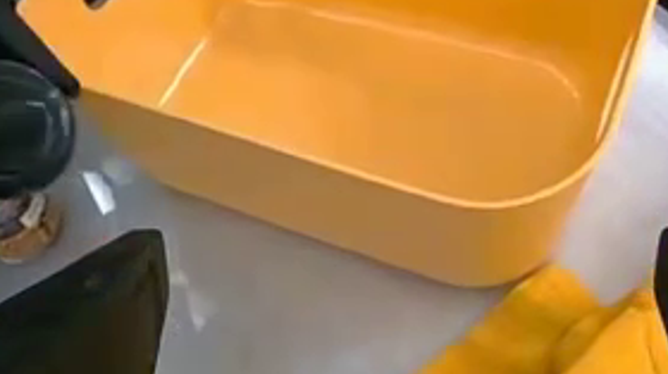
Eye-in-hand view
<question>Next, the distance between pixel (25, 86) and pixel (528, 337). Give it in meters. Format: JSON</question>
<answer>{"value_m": 0.243}</answer>
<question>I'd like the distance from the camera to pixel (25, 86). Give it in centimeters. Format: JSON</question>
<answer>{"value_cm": 24.6}</answer>
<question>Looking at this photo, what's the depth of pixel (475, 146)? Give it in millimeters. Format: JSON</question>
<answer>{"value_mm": 424}</answer>
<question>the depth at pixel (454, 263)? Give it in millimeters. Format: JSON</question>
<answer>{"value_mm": 351}</answer>
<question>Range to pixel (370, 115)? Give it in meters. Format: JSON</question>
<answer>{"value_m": 0.446}</answer>
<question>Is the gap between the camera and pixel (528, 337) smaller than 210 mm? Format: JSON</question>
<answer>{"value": false}</answer>
